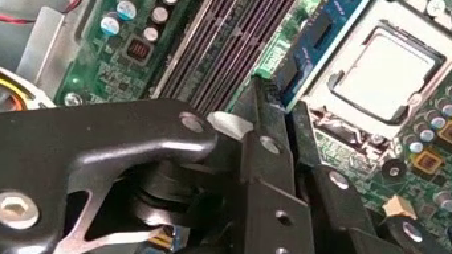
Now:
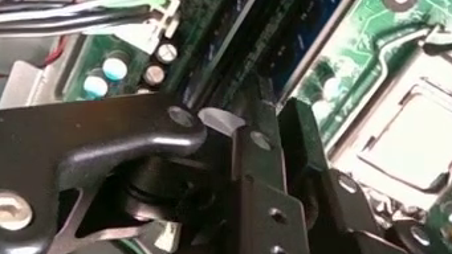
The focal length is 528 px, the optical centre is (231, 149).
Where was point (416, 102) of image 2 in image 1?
[378, 42]
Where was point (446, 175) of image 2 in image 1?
[405, 108]
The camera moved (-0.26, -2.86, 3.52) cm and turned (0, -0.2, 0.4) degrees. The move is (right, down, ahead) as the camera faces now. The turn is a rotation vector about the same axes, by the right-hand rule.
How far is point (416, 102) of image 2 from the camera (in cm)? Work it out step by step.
Same point in image 1: (378, 42)
Lens distortion: small
Corrected for the turn = (378, 42) rotated by (0, 0.2, -0.4) degrees = (379, 41)
Disparity in y = 41 - 102 = -61 px
Pixels from centre = 41 - 149 = -108 px
Depth = (focal length · move down - pixels from centre · move ahead) / disparity = (528 · (-2.86) - (-108) · 3.52) / (-61) = (-1510.08 - (-380.16)) / (-61) = -1129.92 / (-61) = 18.5 cm
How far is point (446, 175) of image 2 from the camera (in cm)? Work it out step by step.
Same point in image 1: (405, 108)
Lens distortion: small
Corrected for the turn = (405, 108) rotated by (0, 0.2, -0.4) degrees = (407, 107)
Disparity in y = 107 - 175 = -68 px
Pixels from centre = 107 - 149 = -42 px
Depth = (focal length · move down - pixels from centre · move ahead) / disparity = (528 · (-2.86) - (-42) · 3.52) / (-68) = (-1510.08 - (-147.84)) / (-68) = -1362.24 / (-68) = 20.0 cm
